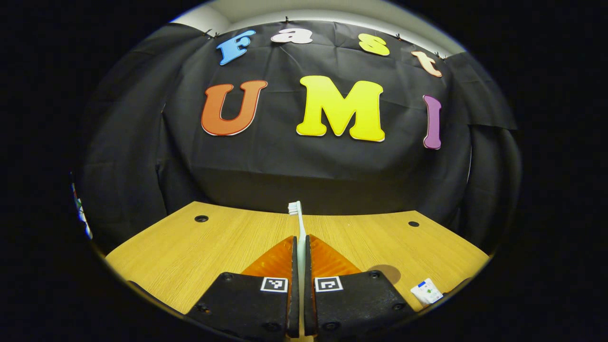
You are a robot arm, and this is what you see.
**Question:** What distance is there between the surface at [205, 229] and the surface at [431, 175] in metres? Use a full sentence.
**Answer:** The distance of the surface at [205, 229] from the surface at [431, 175] is about 0.931 metres.

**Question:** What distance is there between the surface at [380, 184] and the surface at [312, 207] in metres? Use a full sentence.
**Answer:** The distance of the surface at [380, 184] from the surface at [312, 207] is about 0.283 metres.

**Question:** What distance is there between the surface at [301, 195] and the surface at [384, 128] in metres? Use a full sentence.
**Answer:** The distance of the surface at [301, 195] from the surface at [384, 128] is about 0.434 metres.

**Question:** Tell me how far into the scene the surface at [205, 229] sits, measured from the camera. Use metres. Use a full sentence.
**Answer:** The camera is separated from the surface at [205, 229] by 0.350 metres.

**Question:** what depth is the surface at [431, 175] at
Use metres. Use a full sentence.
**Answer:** In camera coordinates, the surface at [431, 175] has a depth of 0.530 metres.

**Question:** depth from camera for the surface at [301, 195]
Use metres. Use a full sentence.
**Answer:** The picture puts the surface at [301, 195] at a depth of 0.525 metres.

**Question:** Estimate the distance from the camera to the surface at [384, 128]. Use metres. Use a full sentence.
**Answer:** The surface at [384, 128] sits 0.500 metres from the camera.

